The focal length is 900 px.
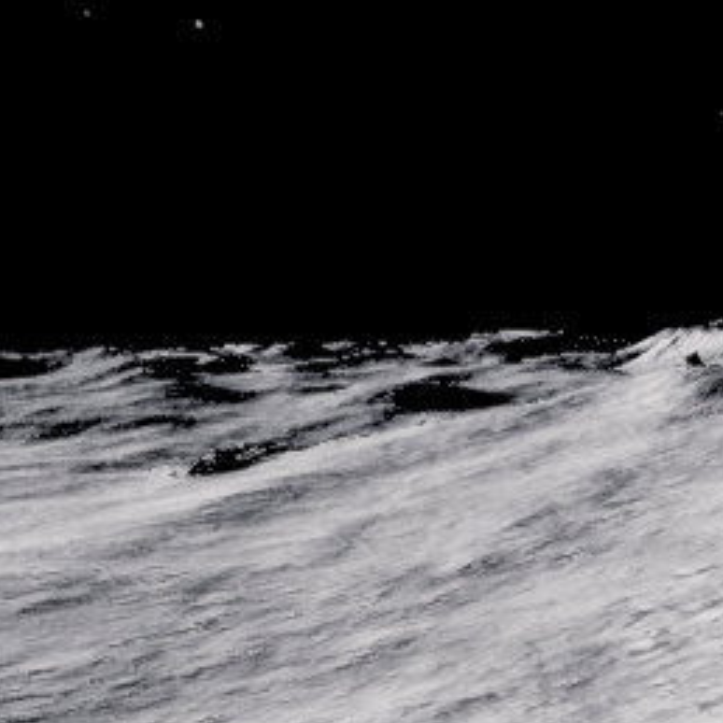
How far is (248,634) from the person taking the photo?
40450mm

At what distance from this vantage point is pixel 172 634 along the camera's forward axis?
136 feet

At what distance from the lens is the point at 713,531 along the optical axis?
44.7 m

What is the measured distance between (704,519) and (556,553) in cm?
900

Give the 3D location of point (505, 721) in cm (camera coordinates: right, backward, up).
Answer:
(453, -2657, -1140)

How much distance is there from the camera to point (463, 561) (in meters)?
48.3

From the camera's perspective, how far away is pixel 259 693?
32.6 m

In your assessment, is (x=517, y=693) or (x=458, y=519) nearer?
(x=517, y=693)

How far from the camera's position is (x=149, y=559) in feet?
197

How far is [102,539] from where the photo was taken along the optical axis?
6891 centimetres

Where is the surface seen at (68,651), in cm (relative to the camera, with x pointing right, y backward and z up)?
(-1230, -4005, -1284)

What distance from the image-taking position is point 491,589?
4219 cm

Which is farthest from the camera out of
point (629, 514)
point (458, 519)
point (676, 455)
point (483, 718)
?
point (676, 455)

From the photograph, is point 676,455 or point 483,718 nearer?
point 483,718

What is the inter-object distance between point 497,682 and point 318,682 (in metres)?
7.01

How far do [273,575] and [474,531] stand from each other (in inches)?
505

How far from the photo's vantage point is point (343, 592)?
4603 cm

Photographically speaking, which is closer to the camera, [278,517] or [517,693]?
[517,693]

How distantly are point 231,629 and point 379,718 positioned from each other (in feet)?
47.2

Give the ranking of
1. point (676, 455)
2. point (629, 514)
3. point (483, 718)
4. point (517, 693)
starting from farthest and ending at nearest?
1. point (676, 455)
2. point (629, 514)
3. point (517, 693)
4. point (483, 718)

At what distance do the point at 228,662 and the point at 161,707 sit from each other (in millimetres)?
4848

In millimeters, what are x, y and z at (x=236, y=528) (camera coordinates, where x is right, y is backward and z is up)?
(-9011, -69677, -13230)

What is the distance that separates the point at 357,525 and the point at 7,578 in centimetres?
2248
